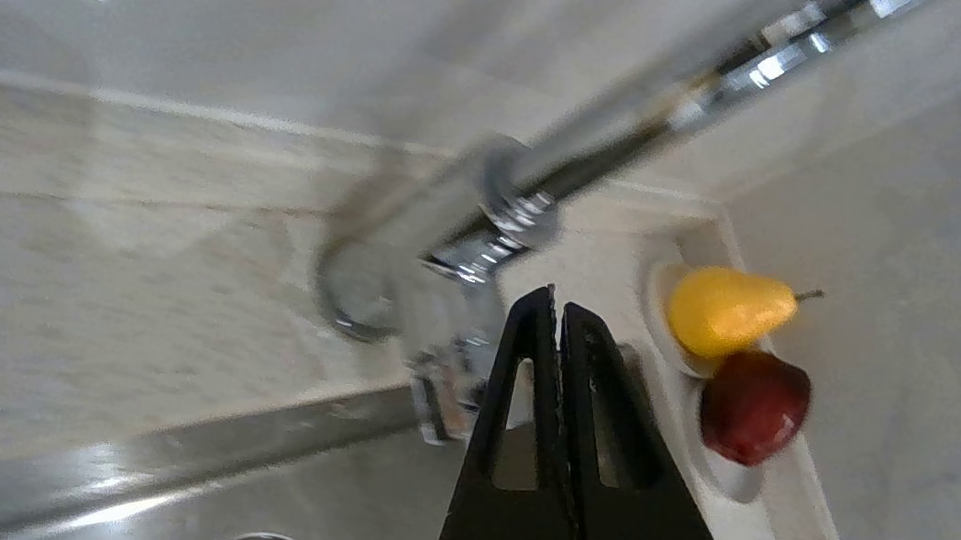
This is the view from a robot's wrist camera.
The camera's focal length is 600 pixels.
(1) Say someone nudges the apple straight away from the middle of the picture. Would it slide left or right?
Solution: right
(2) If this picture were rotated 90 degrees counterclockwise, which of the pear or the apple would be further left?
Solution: the pear
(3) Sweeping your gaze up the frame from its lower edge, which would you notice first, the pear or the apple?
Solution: the apple
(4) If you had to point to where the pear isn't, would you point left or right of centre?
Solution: left
